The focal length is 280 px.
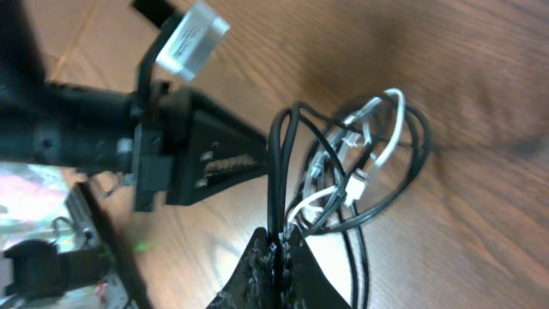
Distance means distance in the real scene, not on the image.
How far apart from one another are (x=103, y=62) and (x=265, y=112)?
492 millimetres

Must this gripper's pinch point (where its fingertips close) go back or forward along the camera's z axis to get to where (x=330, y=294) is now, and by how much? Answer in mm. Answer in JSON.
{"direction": "back", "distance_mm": 37}

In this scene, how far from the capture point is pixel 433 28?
0.979 feet

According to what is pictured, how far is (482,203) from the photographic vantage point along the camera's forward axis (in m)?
0.26

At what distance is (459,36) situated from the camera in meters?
0.28

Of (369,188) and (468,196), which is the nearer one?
(468,196)

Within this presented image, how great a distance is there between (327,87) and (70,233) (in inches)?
21.78

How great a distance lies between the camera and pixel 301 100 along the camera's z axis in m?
0.37

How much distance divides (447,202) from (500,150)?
6.6 centimetres

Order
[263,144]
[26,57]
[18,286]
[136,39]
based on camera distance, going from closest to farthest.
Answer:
[26,57], [263,144], [18,286], [136,39]

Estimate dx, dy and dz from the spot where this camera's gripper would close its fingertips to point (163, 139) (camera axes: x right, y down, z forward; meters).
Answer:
(-0.065, -0.043, 0.072)

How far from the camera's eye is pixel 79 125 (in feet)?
0.54

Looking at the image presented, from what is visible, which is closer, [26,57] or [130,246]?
[26,57]

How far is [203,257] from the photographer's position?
0.41 metres

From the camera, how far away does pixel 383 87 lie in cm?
31.6

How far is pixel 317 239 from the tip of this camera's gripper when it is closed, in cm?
24.8

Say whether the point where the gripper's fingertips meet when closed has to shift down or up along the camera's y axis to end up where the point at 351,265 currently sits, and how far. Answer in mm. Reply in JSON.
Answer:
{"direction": "down", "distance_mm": 89}

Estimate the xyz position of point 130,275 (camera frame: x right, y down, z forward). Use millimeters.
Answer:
(-245, 212, 481)

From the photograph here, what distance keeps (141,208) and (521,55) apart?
34.7cm

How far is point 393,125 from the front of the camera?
0.998 ft

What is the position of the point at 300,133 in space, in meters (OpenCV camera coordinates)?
(0.037, -0.025, 0.361)

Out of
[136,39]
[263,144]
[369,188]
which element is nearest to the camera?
[263,144]

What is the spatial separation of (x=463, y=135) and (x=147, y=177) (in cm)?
28.3

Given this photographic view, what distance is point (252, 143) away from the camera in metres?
0.21

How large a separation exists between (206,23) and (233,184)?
0.11 m

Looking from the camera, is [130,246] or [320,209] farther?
[130,246]

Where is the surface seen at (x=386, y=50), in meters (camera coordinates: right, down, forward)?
(0.133, -0.119, 0.320)
